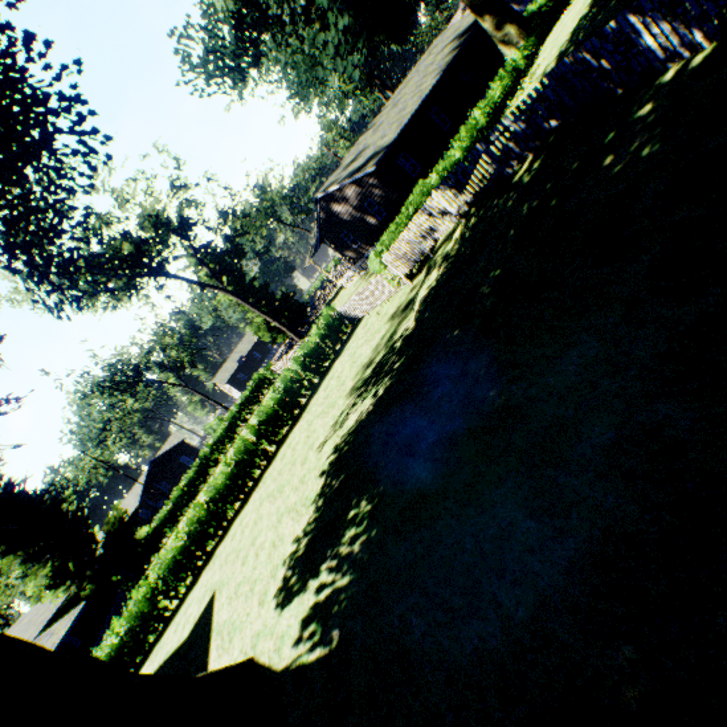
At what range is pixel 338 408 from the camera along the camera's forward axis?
16860 millimetres

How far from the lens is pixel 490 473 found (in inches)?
256

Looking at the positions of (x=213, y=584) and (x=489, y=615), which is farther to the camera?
(x=213, y=584)

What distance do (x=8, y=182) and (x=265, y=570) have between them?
12.8 metres

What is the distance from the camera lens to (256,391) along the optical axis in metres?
47.5

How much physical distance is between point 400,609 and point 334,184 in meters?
29.3

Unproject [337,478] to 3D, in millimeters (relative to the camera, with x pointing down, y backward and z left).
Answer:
(3346, -12098, 747)

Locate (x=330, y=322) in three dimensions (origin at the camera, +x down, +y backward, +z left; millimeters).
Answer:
(-2339, -24881, 1892)

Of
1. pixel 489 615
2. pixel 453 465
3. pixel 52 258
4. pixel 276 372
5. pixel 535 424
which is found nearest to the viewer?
pixel 489 615

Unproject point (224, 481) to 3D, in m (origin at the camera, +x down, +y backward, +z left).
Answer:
(6.09, -21.62, 7.11)

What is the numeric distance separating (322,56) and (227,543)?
2806cm

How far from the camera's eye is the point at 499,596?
4.94 metres

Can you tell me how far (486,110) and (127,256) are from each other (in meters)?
28.8

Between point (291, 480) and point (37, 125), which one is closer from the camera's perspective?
point (37, 125)

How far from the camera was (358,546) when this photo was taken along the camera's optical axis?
8607 mm

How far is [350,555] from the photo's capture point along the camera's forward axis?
28.4 ft

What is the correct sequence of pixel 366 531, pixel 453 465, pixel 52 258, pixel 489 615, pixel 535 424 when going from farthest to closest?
1. pixel 52 258
2. pixel 366 531
3. pixel 453 465
4. pixel 535 424
5. pixel 489 615

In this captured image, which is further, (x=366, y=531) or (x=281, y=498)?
(x=281, y=498)

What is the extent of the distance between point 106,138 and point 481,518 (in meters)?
12.8

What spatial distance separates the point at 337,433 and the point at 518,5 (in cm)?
5359

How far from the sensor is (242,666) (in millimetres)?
9012

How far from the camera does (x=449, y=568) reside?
595cm

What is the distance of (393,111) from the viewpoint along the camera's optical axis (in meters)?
32.4
